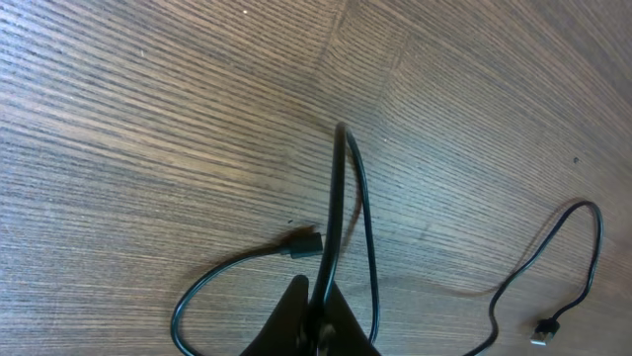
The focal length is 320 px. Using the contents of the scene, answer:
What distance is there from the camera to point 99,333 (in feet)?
0.434

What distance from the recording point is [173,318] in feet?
0.467

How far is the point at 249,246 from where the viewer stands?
0.150 meters

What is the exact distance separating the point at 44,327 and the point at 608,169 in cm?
38.6

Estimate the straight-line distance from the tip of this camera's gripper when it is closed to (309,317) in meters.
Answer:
0.022

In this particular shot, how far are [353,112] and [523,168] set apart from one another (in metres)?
0.144

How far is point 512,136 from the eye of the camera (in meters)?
0.206

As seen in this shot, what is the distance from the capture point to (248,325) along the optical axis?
161mm

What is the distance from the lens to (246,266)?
15.2 cm

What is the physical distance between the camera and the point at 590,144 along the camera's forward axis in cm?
24.6

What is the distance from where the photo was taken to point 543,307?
28.3 centimetres

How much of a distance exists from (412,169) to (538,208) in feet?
0.435

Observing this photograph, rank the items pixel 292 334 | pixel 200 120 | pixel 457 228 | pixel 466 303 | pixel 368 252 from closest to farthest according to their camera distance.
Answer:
pixel 292 334, pixel 200 120, pixel 368 252, pixel 457 228, pixel 466 303

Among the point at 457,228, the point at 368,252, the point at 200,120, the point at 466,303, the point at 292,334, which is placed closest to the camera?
the point at 292,334

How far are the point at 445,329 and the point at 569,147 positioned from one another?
0.163 meters

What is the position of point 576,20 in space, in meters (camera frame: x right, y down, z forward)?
(0.166, -0.101, 0.202)

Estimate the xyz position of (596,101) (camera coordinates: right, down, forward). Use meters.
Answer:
(0.208, -0.057, 0.235)

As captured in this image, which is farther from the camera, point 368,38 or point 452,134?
point 452,134

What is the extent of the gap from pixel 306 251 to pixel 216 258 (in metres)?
0.043

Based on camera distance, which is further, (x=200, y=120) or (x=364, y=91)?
(x=364, y=91)

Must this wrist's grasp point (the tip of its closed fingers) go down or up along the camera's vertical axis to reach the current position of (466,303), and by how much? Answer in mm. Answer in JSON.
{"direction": "down", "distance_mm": 57}

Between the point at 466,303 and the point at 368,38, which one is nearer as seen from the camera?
the point at 368,38

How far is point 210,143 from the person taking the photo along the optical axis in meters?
0.131

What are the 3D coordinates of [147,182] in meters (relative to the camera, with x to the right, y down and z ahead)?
(-0.066, 0.001, 0.125)

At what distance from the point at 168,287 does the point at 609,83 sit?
0.321 meters

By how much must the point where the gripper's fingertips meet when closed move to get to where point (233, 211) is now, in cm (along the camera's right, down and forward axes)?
(-3.6, -1.9, 4.8)

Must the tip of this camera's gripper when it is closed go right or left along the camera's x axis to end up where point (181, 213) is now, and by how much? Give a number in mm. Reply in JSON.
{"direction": "left", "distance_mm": 56}
